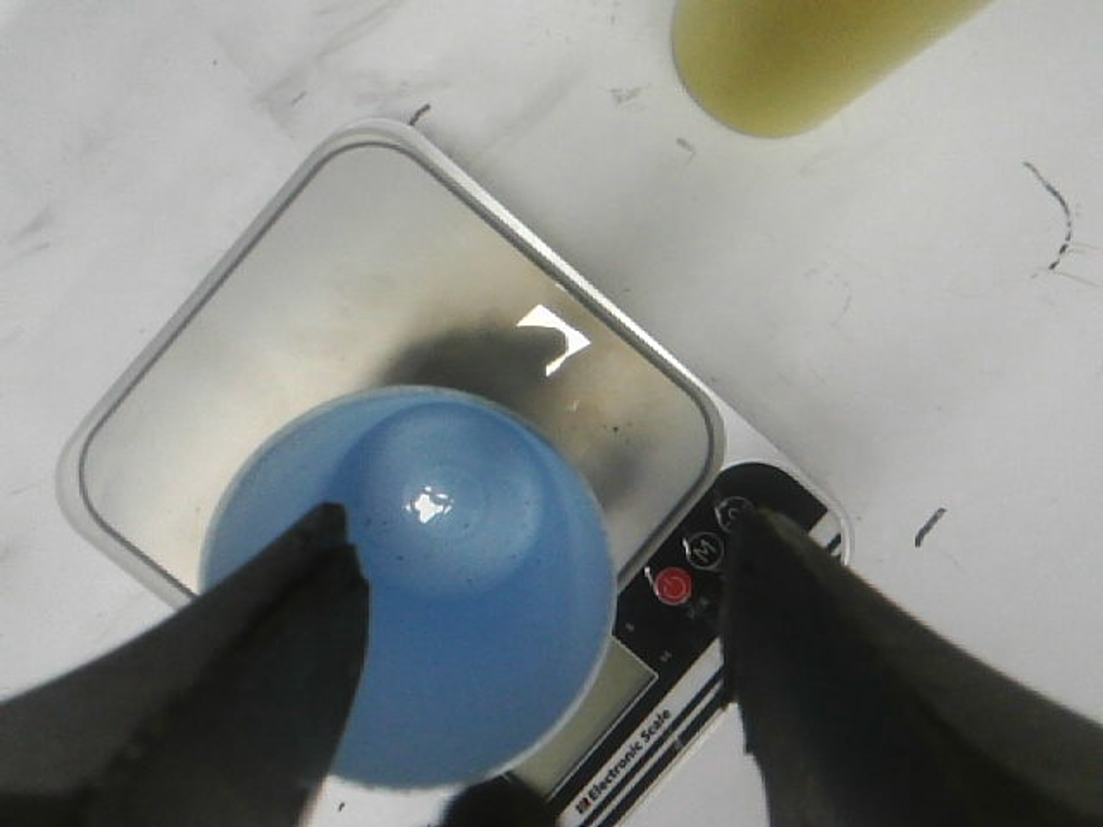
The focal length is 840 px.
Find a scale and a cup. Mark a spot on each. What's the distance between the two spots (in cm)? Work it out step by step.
Scale: at (381, 274), depth ≈ 23.3 cm
Cup: at (476, 533), depth ≈ 21.2 cm
Gap in the image plane ≈ 7.3 cm
Depth gap = 23.3 - 21.2 = 2.1 cm
Distance = sqrt(gap in the image plane^2 + depth gap^2) = sqrt(7.3^2 + 2.1^2) = 7.6 cm
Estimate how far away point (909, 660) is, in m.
0.079
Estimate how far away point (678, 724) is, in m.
0.257
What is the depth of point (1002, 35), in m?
0.273
